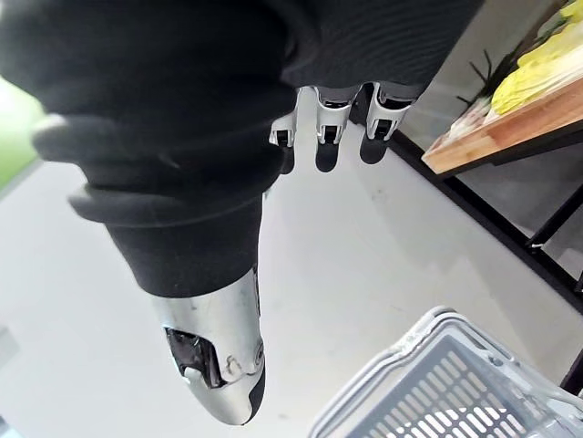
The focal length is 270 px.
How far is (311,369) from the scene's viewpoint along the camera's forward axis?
0.701 m

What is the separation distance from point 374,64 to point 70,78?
2.71 inches

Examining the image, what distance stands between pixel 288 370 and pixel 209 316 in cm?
70.8

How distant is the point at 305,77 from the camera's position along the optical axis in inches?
2.80

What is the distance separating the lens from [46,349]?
675mm

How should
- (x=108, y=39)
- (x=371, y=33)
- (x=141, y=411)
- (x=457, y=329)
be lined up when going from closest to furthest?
(x=108, y=39) < (x=371, y=33) < (x=457, y=329) < (x=141, y=411)

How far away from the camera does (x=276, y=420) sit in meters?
0.670

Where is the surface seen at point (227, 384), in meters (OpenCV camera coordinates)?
(-0.018, 0.050, 0.088)

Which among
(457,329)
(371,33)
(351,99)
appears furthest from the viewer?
(457,329)

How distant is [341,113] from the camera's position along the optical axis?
0.169 metres

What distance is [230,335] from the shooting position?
8.1cm

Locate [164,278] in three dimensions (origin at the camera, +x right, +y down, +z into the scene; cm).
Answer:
(-2.9, 1.2, 6.7)

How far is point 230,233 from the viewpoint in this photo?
0.066m

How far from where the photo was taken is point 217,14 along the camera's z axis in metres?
0.044

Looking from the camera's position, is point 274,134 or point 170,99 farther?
point 274,134

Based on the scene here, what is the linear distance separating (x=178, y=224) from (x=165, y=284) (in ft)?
0.061

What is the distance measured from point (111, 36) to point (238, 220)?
39mm

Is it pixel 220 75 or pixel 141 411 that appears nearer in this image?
pixel 220 75

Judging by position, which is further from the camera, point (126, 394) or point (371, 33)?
point (126, 394)

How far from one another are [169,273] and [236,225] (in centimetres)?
2.0

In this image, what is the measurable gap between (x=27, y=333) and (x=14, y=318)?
0.057m

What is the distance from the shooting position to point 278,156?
0.219 ft

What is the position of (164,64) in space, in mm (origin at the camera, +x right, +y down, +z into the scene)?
(-19, -27, 44)
